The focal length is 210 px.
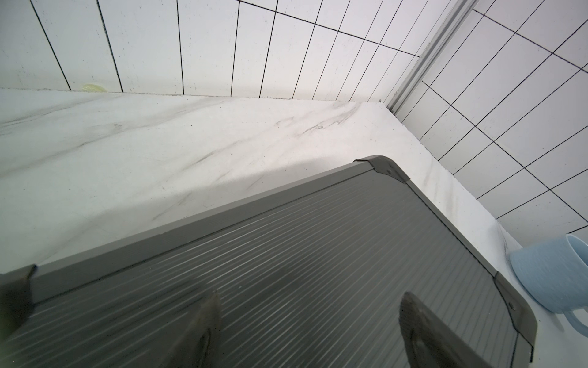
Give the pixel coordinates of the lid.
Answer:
(317, 255)

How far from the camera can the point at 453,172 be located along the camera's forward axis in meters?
0.56

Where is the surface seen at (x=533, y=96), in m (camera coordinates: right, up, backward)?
(0.484, 0.171, -0.428)

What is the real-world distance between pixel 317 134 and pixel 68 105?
0.34m

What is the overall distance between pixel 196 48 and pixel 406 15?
438 mm

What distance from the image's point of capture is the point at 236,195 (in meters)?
0.25

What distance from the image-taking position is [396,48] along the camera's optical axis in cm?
50.2

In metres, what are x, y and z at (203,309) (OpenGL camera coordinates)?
(-0.041, -0.049, -0.086)

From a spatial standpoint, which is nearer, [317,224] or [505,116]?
[317,224]

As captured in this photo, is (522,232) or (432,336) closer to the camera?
(432,336)

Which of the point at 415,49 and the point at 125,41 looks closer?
the point at 125,41

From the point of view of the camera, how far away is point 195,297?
126 mm

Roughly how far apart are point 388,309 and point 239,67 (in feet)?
1.24

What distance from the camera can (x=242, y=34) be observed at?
0.32 m

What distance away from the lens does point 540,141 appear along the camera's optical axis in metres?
0.43

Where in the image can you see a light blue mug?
[550,273]

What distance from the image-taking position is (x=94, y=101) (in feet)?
0.84

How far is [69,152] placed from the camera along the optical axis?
0.691 feet

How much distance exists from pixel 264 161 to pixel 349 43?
314 mm
